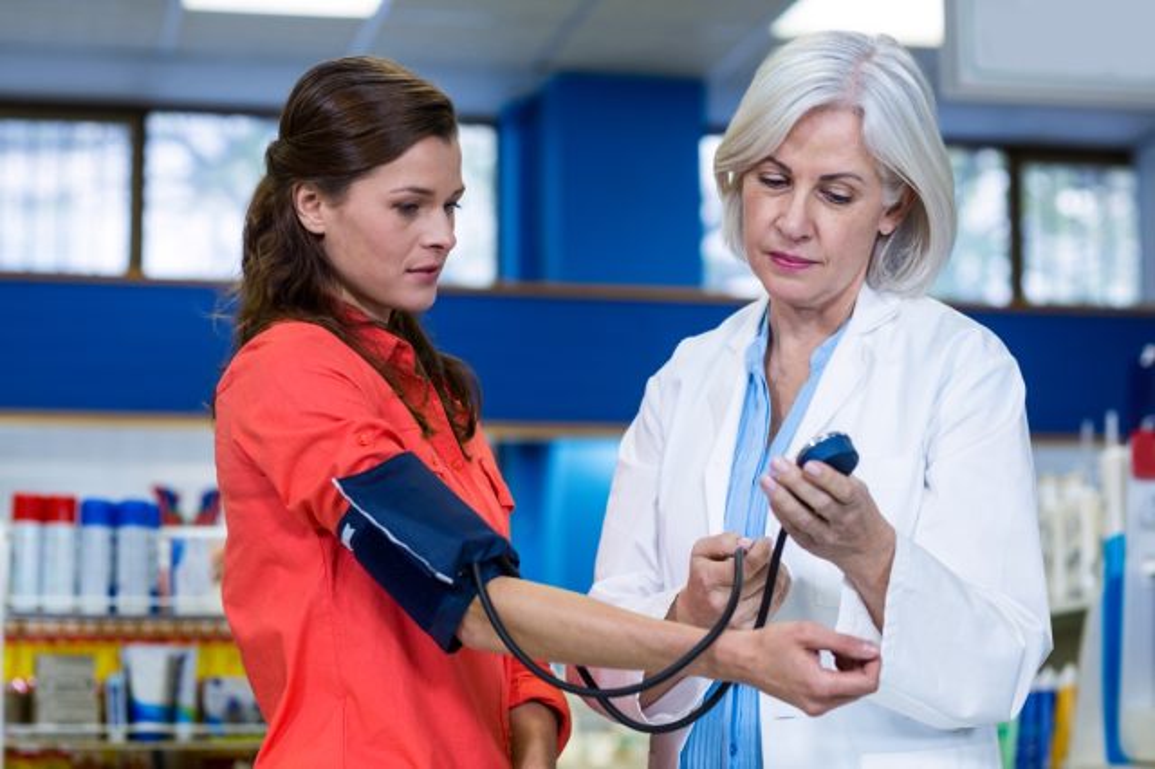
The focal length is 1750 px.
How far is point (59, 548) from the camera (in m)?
3.650
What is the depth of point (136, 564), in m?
3.693
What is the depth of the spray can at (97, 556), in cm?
367.0
